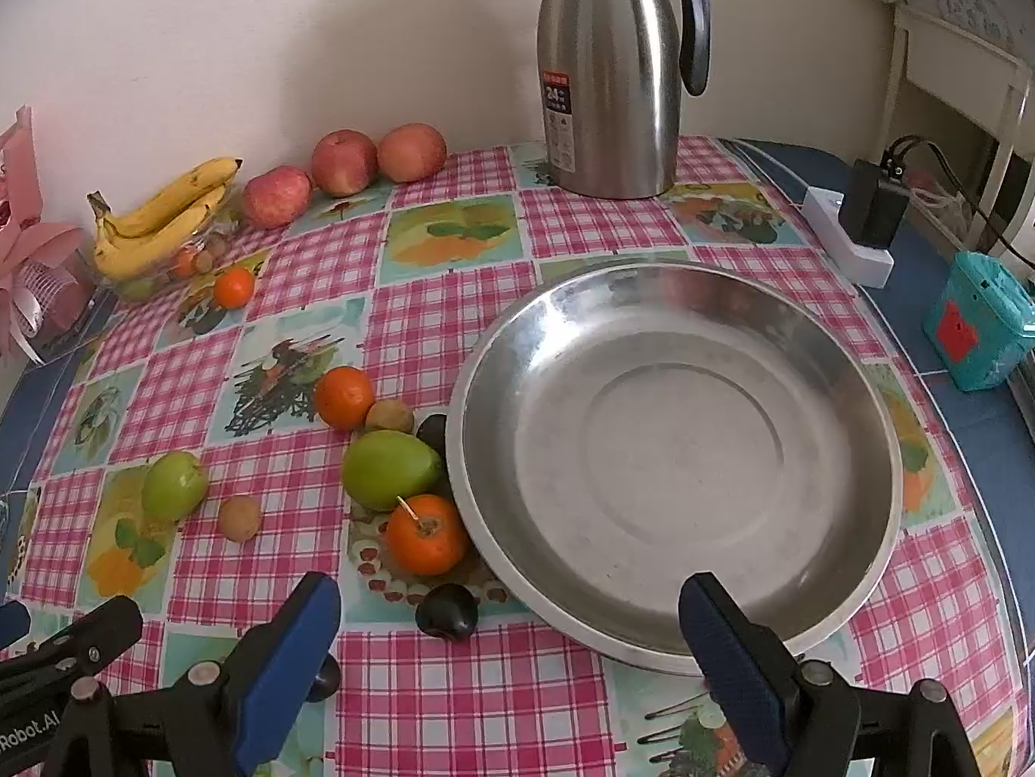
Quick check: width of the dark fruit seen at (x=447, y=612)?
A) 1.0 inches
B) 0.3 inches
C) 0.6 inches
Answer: A)
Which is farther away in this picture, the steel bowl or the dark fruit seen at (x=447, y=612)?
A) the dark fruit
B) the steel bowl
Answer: B)
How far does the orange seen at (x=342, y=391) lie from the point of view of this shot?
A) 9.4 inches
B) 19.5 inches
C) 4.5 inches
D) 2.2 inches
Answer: A)
